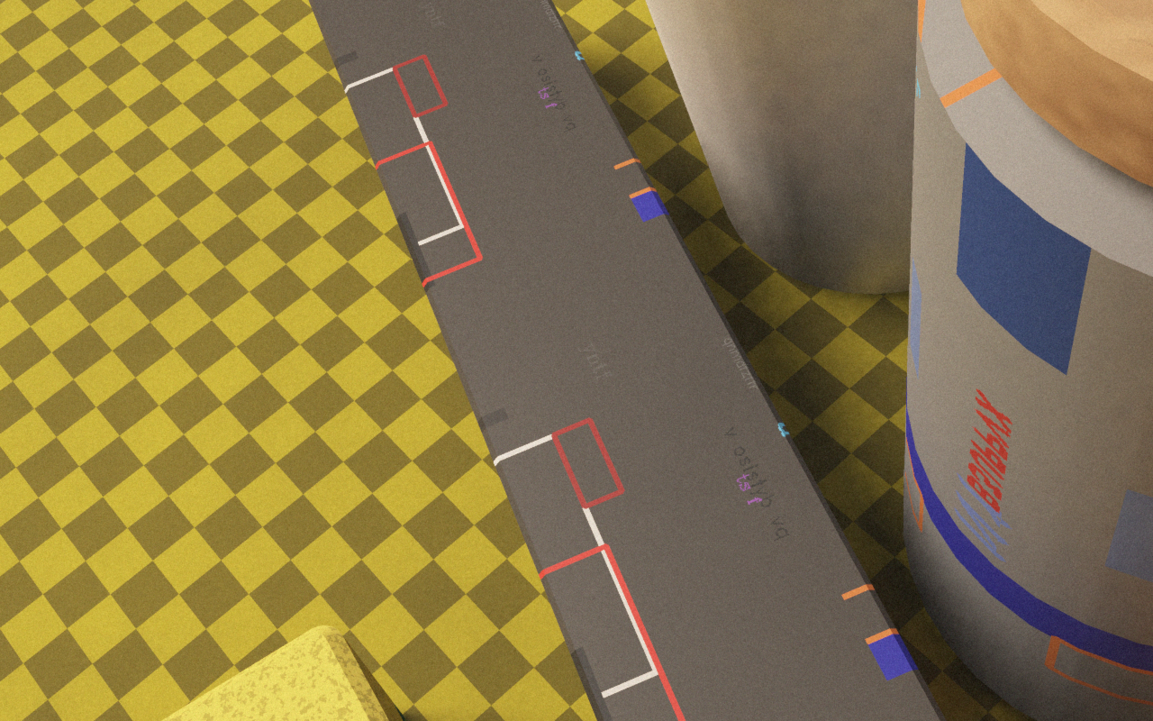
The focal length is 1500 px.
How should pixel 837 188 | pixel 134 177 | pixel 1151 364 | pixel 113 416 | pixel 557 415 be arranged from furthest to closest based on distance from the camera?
pixel 134 177, pixel 113 416, pixel 837 188, pixel 557 415, pixel 1151 364

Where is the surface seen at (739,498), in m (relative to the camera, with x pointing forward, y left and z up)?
(0.189, -0.021, -0.017)

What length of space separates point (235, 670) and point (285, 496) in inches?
1.25

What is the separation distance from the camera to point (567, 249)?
0.706 ft

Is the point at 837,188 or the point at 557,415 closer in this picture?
the point at 557,415

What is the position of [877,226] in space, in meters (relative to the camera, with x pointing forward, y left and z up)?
(0.239, -0.048, 0.021)

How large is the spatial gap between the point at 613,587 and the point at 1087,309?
0.075 meters

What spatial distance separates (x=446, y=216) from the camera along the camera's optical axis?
22.2 cm

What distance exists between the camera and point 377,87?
23.9 centimetres

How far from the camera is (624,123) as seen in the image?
0.956ft

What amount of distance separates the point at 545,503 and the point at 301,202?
123 mm

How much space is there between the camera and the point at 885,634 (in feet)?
0.579

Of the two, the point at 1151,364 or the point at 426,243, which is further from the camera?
the point at 426,243

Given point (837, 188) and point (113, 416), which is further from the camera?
point (113, 416)

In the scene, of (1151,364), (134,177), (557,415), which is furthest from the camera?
(134,177)

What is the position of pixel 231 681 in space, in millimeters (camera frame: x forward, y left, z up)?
(203, 47, -43)

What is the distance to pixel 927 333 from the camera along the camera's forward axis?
168 millimetres

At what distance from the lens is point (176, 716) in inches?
7.92

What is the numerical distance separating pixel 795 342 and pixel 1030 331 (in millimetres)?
117

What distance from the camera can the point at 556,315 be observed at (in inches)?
8.24

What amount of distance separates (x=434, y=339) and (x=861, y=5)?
11.0 centimetres

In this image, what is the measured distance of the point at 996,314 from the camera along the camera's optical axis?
0.145 metres

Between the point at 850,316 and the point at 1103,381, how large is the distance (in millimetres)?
121
